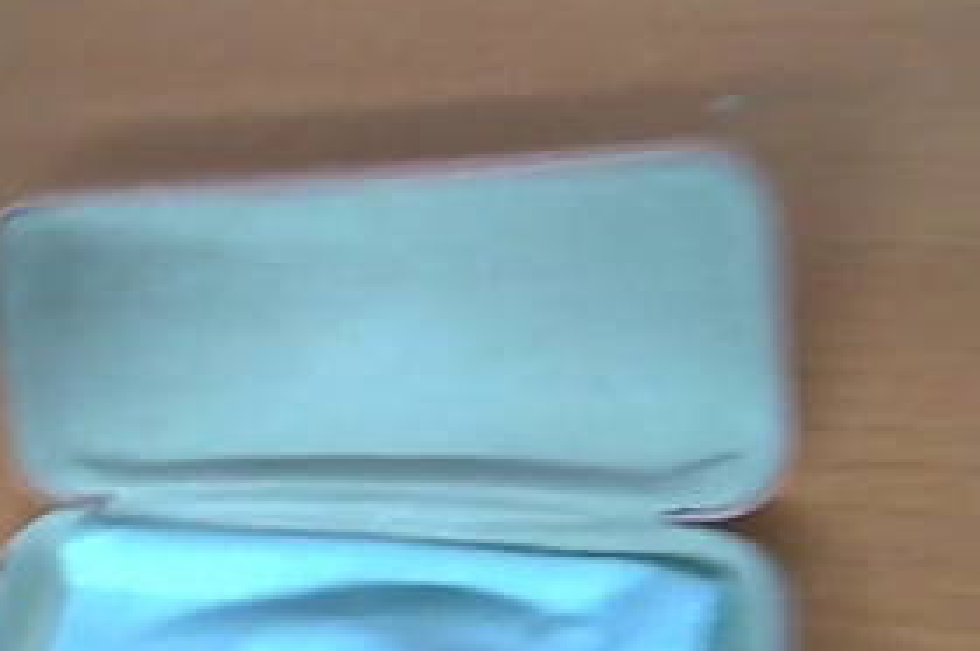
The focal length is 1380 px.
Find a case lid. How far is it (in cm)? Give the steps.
Position in the image: (544, 334)
Edge pixels: (0, 375), (786, 326)
Size in the image = √((786 − 0)² + (375 − 326)²) = 788 px
Real size ≈ 16.5 cm
Depth = focal length × real size / size in the image = 1380 × 16.5 / 788 = 28.9 cm
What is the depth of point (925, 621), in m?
0.241
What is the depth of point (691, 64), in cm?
29.4
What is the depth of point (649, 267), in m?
0.249
